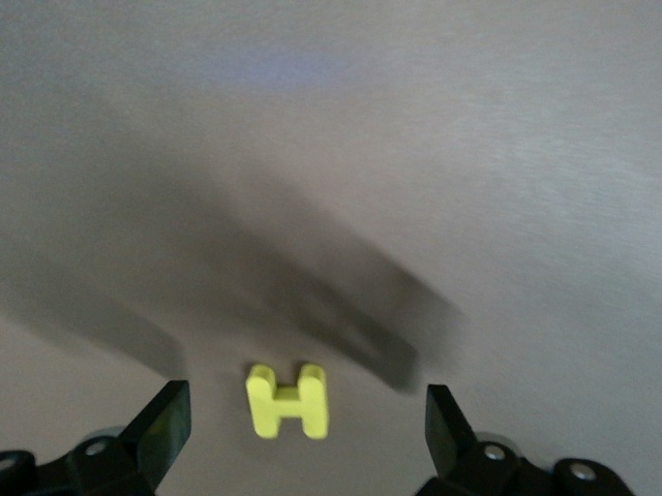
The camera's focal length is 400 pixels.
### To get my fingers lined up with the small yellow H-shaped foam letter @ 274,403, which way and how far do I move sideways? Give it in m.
left: 0.013 metres

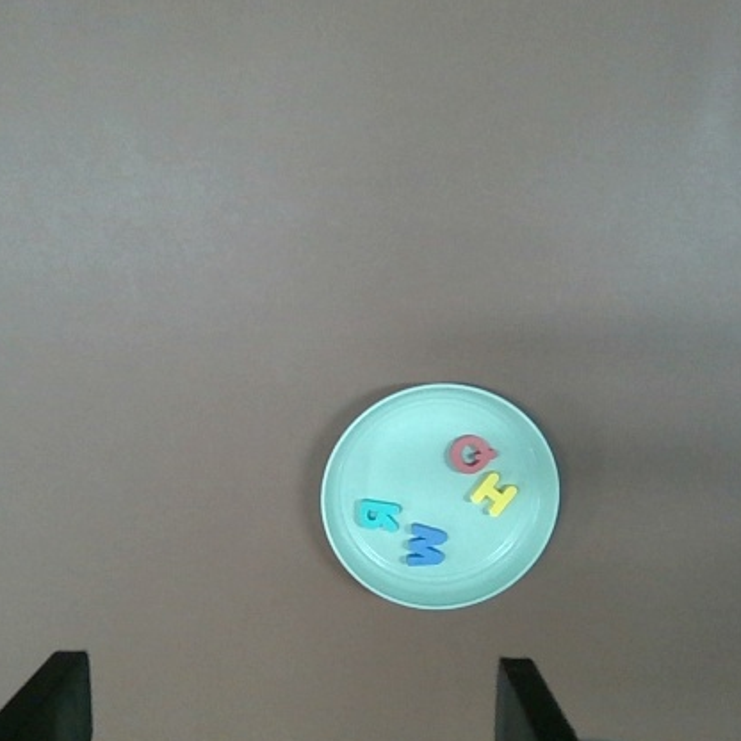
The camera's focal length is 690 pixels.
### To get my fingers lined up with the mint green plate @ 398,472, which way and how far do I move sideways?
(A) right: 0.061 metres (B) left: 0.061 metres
A

